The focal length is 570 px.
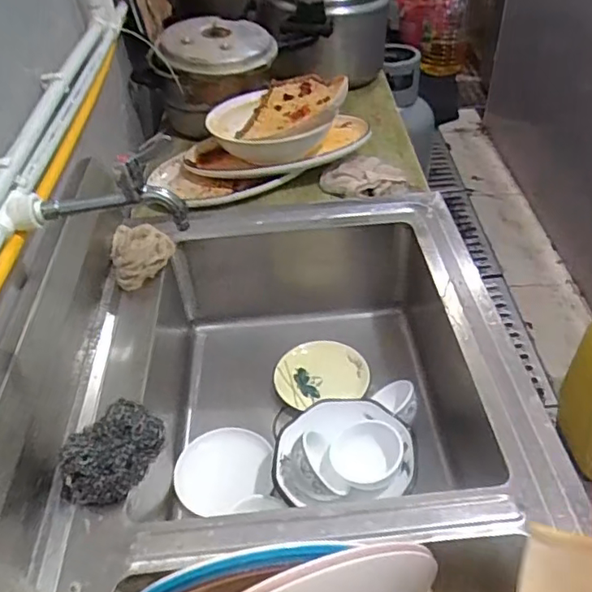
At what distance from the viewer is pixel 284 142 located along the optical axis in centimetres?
111.7

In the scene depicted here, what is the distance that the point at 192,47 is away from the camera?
125.0 cm

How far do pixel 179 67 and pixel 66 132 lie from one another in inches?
18.72

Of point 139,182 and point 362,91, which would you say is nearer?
point 139,182

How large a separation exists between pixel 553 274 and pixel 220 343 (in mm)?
1572

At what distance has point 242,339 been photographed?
1090mm

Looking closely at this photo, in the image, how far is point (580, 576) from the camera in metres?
0.266

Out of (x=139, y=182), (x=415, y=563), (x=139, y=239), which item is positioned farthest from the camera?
(x=139, y=239)

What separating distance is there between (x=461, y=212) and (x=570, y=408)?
4.258 ft

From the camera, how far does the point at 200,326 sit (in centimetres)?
109.0

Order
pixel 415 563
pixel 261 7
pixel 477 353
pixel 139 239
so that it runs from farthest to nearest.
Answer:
pixel 261 7
pixel 139 239
pixel 477 353
pixel 415 563

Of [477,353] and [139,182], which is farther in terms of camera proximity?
[477,353]

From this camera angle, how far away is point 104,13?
1.050 meters

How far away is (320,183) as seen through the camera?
46.70 inches

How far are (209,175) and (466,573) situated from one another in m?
0.881

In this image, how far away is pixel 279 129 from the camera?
117.1cm

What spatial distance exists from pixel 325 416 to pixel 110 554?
13.72 inches

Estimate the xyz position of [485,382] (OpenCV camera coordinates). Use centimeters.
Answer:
(23.5, 10.8, 70.5)

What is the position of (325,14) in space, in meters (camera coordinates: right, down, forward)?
(0.077, -0.737, 1.508)

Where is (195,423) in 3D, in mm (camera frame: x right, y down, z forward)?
(-162, 206, 927)

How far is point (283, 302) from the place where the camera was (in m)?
1.094

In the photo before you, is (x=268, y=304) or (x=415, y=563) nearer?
(x=415, y=563)

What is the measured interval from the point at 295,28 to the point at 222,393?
3.496ft
